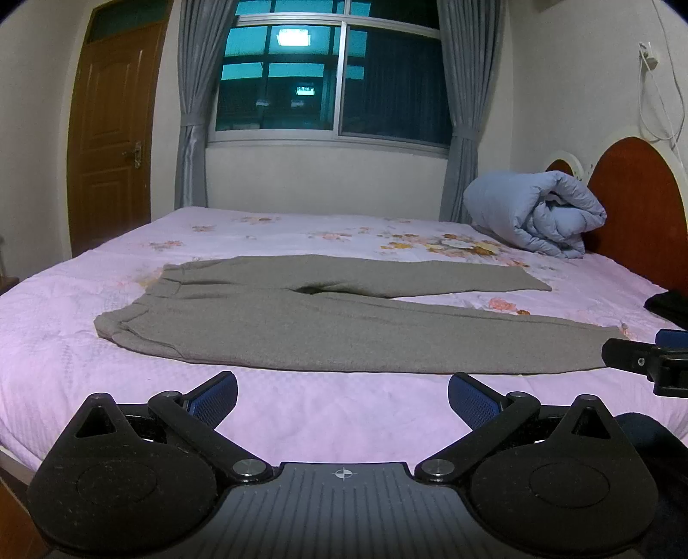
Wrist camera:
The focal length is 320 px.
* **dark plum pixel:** not in frame
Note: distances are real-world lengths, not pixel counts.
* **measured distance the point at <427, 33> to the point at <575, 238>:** 66.3 inches
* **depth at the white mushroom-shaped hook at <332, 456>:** no white mushroom-shaped hook in this image
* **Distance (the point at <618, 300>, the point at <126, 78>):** 111.0 inches
